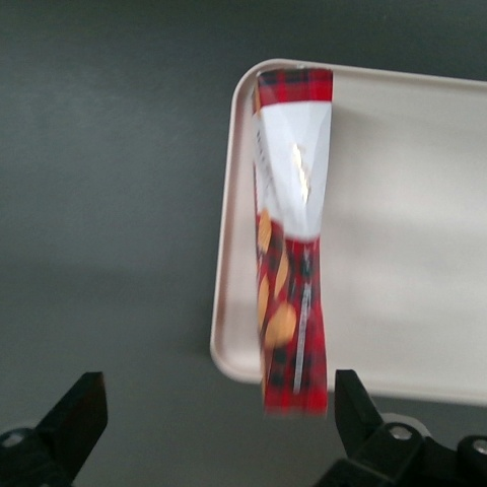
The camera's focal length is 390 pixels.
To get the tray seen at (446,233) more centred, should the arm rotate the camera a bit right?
yes

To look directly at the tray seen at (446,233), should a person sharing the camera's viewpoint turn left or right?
right

